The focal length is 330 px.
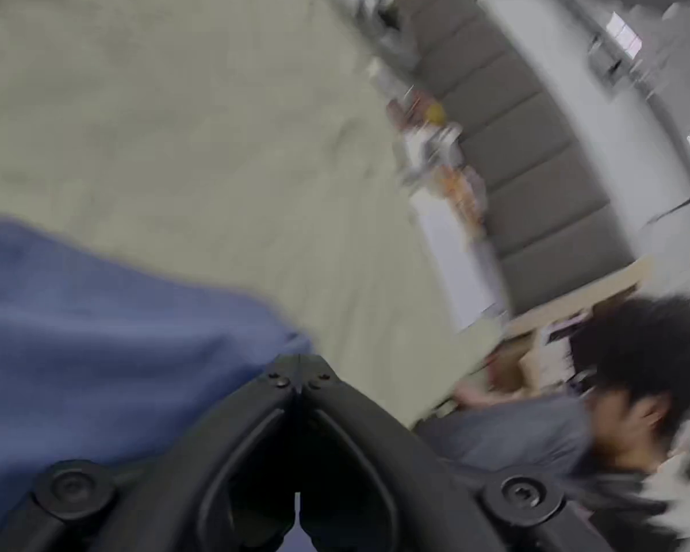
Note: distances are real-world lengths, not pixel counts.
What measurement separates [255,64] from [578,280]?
81.5 cm

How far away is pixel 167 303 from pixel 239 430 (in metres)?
0.100

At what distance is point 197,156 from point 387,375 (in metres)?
0.242

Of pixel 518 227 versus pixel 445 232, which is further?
pixel 518 227

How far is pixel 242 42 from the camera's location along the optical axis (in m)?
0.277

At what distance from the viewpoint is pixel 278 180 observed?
0.840ft

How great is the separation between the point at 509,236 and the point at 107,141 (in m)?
0.848

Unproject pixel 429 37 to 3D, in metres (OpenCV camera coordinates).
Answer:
(0.299, -0.743, 0.838)

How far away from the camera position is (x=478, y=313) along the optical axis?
549 millimetres

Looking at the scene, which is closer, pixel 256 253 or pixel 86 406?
pixel 86 406

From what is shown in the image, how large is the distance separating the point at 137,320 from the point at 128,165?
9.2 centimetres

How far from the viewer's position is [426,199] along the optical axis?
0.549 metres

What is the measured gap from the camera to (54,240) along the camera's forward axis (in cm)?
11.1

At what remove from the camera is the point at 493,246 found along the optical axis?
0.803 metres

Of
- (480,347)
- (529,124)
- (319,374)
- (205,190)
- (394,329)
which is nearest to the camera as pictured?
(319,374)

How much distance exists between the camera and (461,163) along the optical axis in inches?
32.94

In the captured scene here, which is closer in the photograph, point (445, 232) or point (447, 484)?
point (447, 484)

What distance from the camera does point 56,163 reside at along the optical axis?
115 millimetres

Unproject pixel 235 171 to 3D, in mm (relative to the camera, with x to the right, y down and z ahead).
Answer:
(-80, -76, 220)

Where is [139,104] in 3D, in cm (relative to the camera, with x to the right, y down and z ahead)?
(-13.4, -10.9, 16.3)

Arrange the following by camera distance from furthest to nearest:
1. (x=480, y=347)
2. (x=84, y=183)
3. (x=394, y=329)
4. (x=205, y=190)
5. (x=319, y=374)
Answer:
(x=480, y=347) → (x=394, y=329) → (x=205, y=190) → (x=84, y=183) → (x=319, y=374)

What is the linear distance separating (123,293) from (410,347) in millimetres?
282

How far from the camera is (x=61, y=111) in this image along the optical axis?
0.388ft
